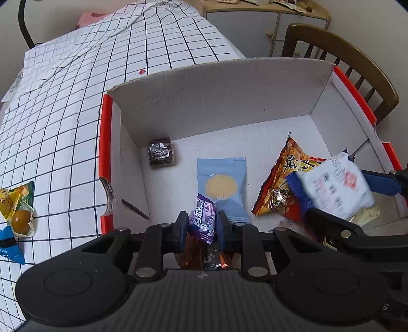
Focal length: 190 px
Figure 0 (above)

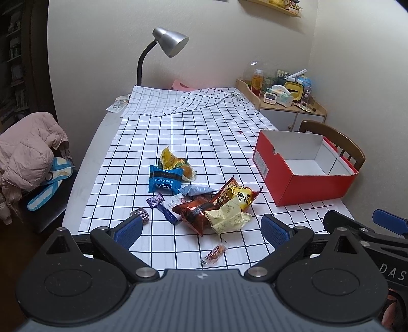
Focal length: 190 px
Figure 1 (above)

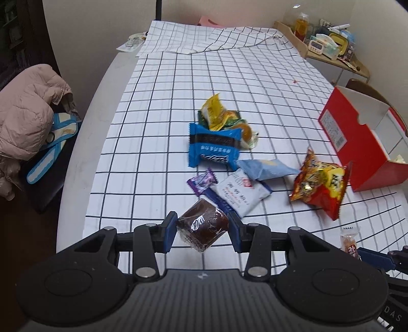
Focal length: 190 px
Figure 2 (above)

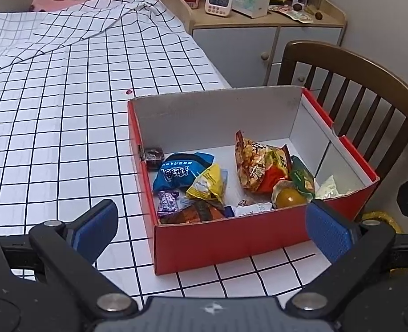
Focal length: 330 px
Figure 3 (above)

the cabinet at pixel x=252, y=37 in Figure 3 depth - 93.9 cm
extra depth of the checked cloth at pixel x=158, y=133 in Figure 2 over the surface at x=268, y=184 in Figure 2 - 4.5 cm
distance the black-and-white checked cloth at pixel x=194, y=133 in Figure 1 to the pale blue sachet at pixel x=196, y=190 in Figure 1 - 34.5 cm
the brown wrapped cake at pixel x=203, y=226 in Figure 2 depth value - 13.3 cm
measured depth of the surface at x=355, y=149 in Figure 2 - 28.4 cm
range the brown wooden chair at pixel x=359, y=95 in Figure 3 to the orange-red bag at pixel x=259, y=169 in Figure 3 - 60.8 cm
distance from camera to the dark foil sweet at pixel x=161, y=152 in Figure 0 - 22.2 cm
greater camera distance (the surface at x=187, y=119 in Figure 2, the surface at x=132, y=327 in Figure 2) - The surface at x=187, y=119 in Figure 2
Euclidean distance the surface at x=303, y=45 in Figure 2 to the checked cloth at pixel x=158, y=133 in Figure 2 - 78.9 cm
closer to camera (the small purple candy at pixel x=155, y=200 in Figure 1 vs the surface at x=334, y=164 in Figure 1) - The small purple candy at pixel x=155, y=200 in Figure 1
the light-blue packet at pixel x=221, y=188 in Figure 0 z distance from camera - 20.5 cm
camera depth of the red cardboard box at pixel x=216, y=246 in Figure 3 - 35.7 cm
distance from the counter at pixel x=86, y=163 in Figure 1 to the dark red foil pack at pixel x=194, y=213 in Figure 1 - 38.9 cm
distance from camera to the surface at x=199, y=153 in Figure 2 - 28.0 cm
